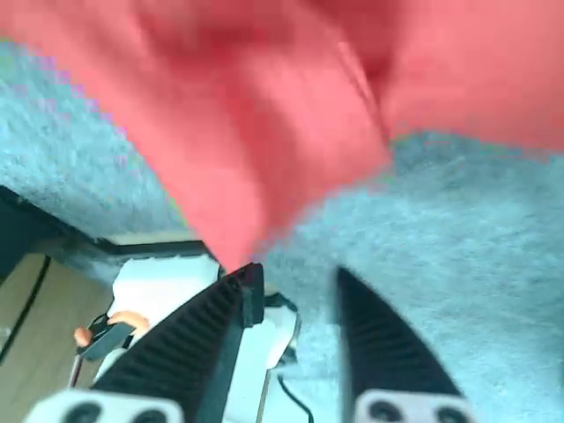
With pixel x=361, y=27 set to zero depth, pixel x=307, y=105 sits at two centimetres.
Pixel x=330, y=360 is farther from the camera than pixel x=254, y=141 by twelve centimetres.
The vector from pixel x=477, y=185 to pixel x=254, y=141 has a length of eight centimetres.
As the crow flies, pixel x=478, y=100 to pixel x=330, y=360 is twenty centimetres.
